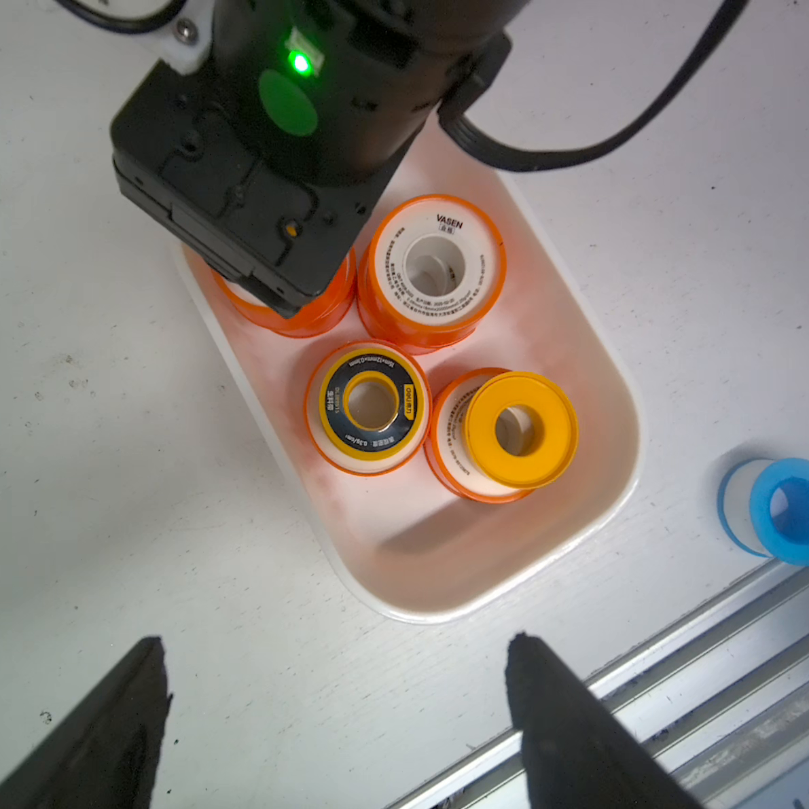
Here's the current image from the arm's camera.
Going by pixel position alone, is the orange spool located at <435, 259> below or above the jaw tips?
Above
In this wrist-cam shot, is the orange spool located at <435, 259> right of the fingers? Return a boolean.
True
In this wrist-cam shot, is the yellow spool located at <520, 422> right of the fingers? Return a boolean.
True
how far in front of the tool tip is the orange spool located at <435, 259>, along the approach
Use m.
0.192 meters
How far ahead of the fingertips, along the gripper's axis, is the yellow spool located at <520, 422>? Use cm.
15.4 centimeters
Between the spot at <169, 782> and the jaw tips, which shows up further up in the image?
The jaw tips
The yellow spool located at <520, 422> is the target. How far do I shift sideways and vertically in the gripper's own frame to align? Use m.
0.090 meters to the right and 0.033 meters down
